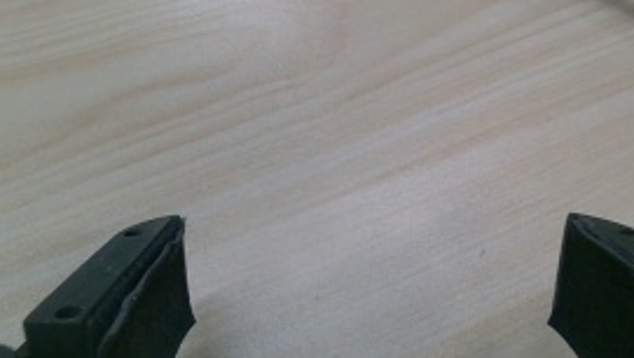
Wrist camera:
Quick one: depth of pixel <375, 338> (centimetres)?
Answer: 12.5 cm
Looking at this photo, what's the depth of pixel <106, 80> (centimetres)?
Answer: 15.3 cm
Can you tell how far pixel <600, 270> is from the camera (centimetres)?
Answer: 8.3 cm
Where along the depth axis is pixel <377, 263>, counting from the camera (centimetres)?
Answer: 13.4 cm
How far are pixel <380, 52> and pixel <377, 263> from each other (centimetres)?
Answer: 7.1 cm
So how far is pixel <600, 270> from pixel <436, 8> (centimetres)?
Answer: 12.1 cm
Let me know the depth of pixel <380, 52>. Report lengths in centimetres.
Answer: 16.7 cm
